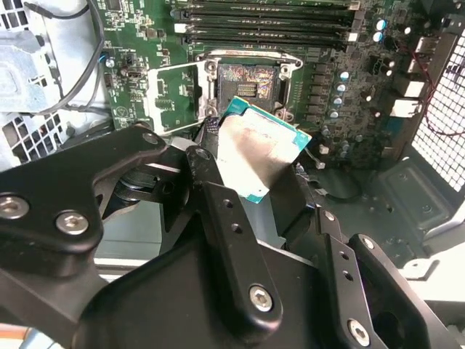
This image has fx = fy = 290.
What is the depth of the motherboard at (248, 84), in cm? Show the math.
Actual size: about 29.9 cm
Edges: (105, 84), (423, 84)
Size in pixels = 423 - 105 = 318 px
Distance from the camera = focal length * actual size / size in pixels = 290 * 29.9 / 318 = 27.3 cm
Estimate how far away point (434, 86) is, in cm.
24.9
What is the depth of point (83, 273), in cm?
6.0
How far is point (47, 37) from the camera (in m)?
0.277
